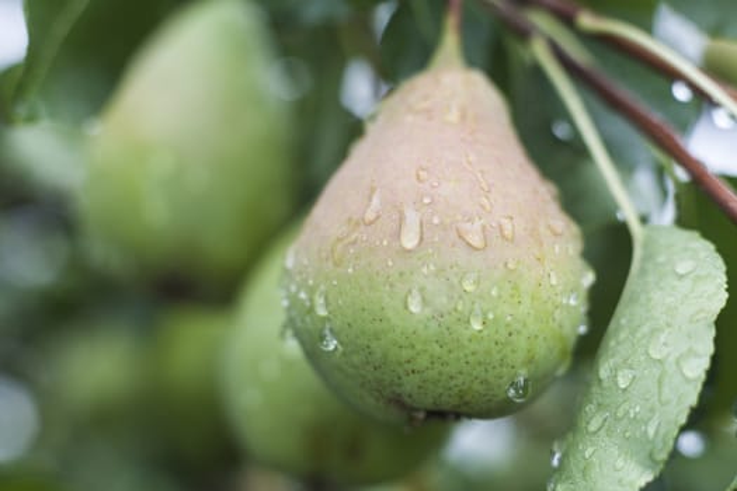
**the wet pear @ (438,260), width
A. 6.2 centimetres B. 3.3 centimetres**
A. 6.2 centimetres

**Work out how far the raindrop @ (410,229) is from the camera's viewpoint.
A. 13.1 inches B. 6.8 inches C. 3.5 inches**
A. 13.1 inches

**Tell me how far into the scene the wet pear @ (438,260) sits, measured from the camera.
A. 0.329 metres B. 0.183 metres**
A. 0.329 metres

